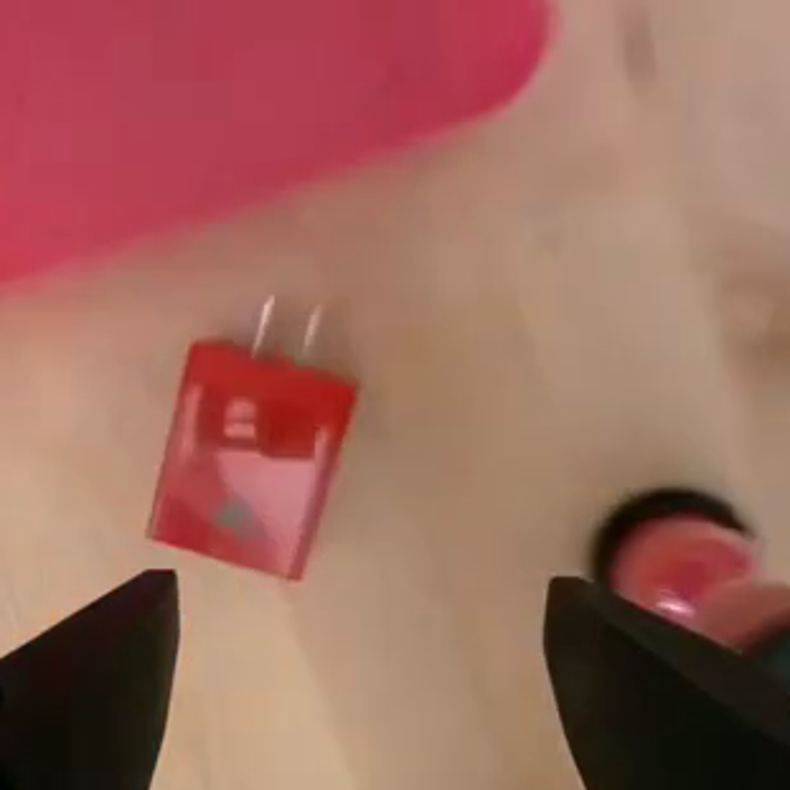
Where along the depth axis is the red plug block at pixel <265, 407>, counting from the camera?
A: 0.219 m
B: 0.147 m
=> A
Quick one: is the red plug block at pixel <265, 407> under 0.1 m wide?
A: No
B: Yes
=> B
